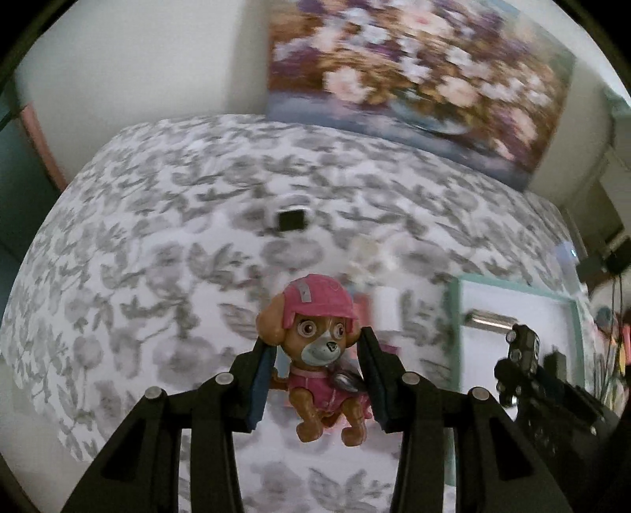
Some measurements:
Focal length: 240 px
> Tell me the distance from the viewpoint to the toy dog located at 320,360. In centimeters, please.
That's 9.2 cm.
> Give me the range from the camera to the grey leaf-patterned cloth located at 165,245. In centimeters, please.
About 26.6 cm from the camera.
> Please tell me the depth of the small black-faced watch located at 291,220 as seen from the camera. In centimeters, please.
I'd estimate 27.1 cm.
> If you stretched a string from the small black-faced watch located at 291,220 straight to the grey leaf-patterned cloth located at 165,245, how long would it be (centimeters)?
About 16.5 cm.
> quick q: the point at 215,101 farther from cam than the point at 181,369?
Yep
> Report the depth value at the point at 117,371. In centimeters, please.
About 18.6 cm from the camera.
